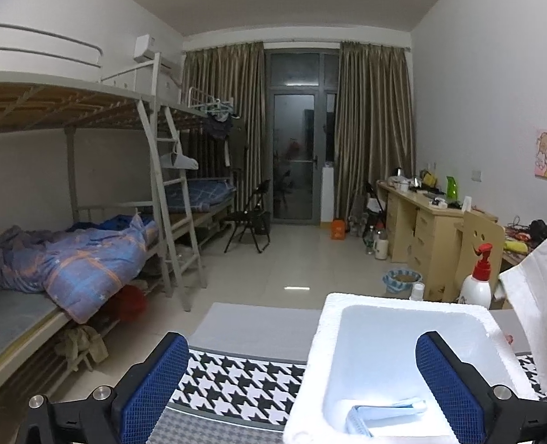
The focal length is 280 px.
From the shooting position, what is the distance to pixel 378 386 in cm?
24.8

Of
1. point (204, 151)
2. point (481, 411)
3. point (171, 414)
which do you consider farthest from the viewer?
point (204, 151)

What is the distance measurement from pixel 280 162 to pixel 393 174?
1.603 meters

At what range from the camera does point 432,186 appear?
265.9 cm

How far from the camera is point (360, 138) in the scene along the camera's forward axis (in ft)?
11.529

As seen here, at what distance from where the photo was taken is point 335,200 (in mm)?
3762

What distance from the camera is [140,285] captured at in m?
1.906

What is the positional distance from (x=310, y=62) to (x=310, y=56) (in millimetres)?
114

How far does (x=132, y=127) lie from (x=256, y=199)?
1887 millimetres

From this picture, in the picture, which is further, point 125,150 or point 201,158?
point 201,158

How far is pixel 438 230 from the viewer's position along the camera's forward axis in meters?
1.598

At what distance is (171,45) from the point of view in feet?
10.734

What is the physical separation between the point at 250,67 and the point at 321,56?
1.045 meters

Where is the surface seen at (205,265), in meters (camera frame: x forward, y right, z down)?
(2.644, -0.675, 0.415)

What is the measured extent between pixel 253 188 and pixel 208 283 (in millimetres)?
1906

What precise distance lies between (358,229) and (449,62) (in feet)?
7.800

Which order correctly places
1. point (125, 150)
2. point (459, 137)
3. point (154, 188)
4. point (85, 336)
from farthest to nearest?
point (125, 150) > point (459, 137) > point (154, 188) > point (85, 336)

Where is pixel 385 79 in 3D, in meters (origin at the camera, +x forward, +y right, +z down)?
(3.289, 1.496, -2.064)

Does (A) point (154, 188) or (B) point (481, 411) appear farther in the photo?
(A) point (154, 188)

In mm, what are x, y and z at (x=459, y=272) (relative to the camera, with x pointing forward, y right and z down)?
(1203, 979, 247)

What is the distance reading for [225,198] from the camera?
11.345 feet

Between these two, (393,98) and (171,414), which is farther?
(393,98)

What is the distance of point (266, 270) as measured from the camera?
2.521 metres
